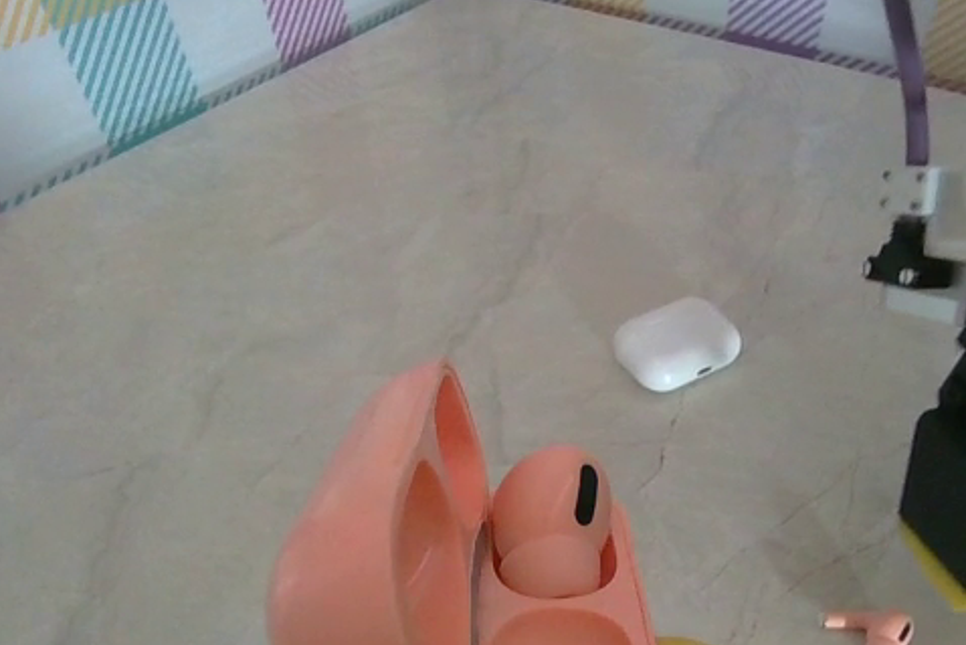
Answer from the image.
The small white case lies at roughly 38.2 centimeters from the camera.
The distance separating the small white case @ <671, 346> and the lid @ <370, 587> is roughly 33.2 centimeters.
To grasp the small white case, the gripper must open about 5.8 centimeters.
